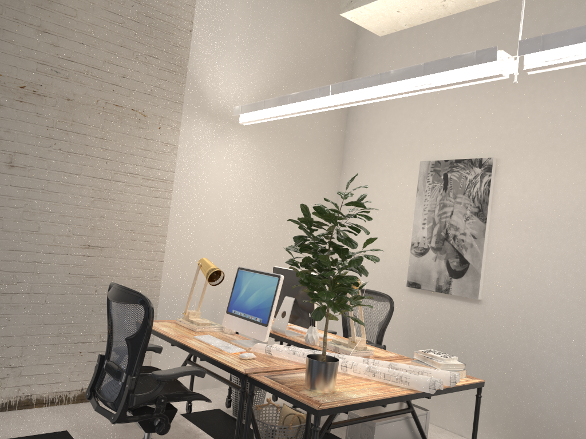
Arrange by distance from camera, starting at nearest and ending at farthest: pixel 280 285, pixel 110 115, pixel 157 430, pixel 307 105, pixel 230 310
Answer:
1. pixel 157 430
2. pixel 280 285
3. pixel 230 310
4. pixel 307 105
5. pixel 110 115

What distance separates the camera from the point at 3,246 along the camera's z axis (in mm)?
3543

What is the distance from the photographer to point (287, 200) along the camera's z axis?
203 inches

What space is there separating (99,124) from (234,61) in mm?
1415

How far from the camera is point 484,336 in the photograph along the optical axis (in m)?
4.14

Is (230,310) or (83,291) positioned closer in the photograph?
(230,310)

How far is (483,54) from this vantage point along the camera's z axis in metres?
2.56

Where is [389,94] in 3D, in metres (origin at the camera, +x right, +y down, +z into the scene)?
(0.59, -0.82, 3.10)

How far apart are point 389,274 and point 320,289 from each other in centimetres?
256

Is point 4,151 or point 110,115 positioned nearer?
point 4,151

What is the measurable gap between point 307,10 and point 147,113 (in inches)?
83.5

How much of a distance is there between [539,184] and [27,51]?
3.91 m

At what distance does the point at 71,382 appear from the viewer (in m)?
3.89

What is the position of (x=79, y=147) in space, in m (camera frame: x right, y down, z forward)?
(-1.61, -0.60, 3.83)

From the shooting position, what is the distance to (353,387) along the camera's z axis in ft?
8.40

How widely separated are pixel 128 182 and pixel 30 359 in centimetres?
150

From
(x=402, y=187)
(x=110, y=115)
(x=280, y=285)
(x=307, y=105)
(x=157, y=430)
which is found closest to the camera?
(x=157, y=430)

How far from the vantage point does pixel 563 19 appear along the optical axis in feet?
12.9

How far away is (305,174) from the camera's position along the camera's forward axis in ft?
17.4

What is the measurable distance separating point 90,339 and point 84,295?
358 mm

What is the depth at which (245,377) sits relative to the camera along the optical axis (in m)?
2.59

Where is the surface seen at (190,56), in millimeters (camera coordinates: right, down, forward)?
(-887, -1478, 4380)

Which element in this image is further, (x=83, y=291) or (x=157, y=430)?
(x=83, y=291)
